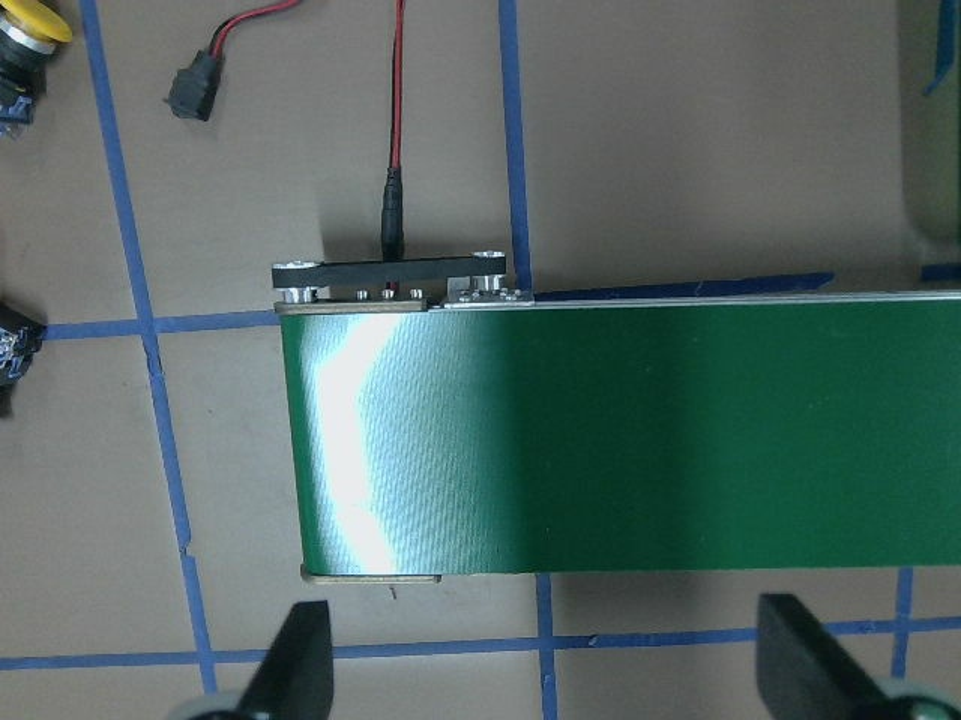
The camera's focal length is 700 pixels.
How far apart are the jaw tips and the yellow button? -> 41 cm.
